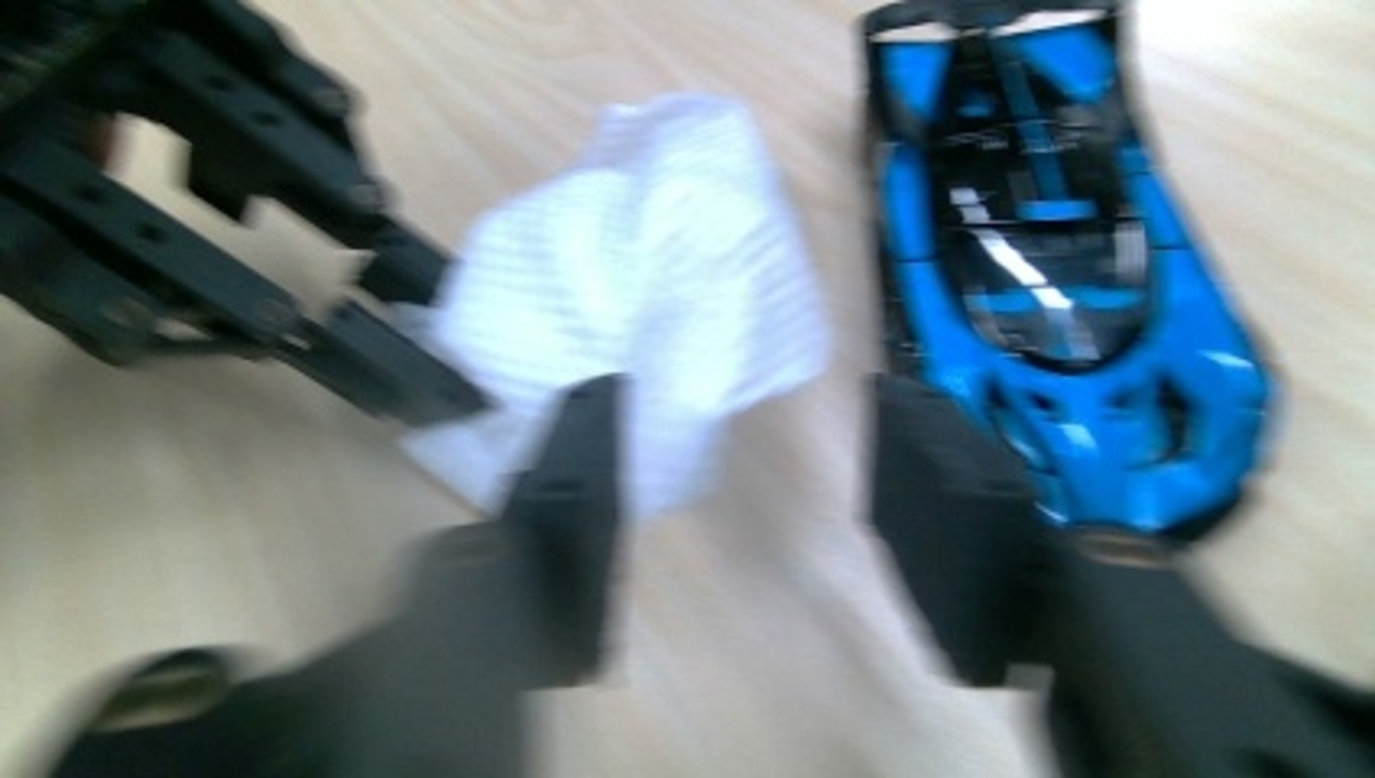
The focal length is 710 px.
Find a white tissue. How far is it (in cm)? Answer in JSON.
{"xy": [633, 273], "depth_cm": 13.4}
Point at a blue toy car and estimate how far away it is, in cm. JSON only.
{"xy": [1062, 319], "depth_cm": 14.0}
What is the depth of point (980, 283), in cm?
14.7
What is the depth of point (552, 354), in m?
0.147
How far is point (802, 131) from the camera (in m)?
0.220
